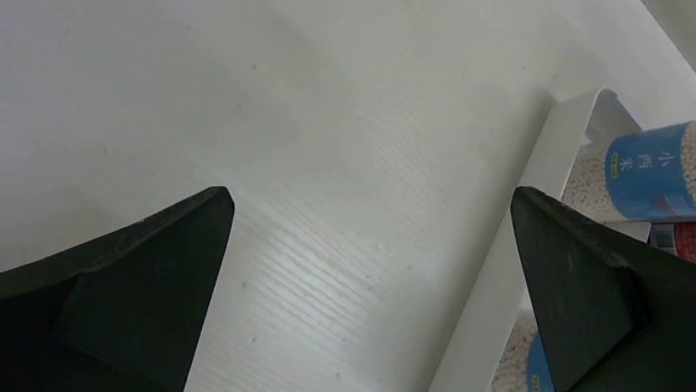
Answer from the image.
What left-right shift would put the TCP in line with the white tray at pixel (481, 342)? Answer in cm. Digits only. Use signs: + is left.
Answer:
-6
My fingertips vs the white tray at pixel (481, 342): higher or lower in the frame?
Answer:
higher
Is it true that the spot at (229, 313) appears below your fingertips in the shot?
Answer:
yes
